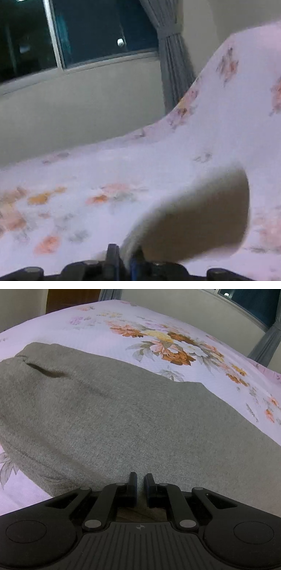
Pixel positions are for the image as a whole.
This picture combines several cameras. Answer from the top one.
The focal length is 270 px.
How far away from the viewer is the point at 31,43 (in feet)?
6.264

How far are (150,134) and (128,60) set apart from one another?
41.41 inches

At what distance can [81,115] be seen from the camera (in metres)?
1.982

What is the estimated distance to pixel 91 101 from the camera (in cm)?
197.8

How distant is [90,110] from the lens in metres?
1.986

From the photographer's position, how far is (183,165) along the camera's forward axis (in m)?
0.678

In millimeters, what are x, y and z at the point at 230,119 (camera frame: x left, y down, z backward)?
(-210, -53, -613)

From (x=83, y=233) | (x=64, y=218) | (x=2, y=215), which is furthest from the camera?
(x=2, y=215)

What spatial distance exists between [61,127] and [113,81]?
0.511 m

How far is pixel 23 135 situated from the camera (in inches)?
76.14

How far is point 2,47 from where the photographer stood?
73.79 inches

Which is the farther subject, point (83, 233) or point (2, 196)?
point (2, 196)

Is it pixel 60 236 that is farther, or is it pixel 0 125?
pixel 0 125

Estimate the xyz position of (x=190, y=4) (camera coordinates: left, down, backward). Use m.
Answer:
(-0.402, -1.091, -1.929)

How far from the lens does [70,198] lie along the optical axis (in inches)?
26.31

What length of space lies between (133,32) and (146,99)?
0.545 meters

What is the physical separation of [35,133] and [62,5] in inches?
40.81
